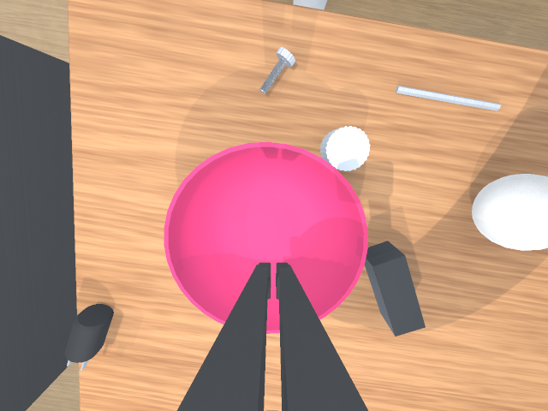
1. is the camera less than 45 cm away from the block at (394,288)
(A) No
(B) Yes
B
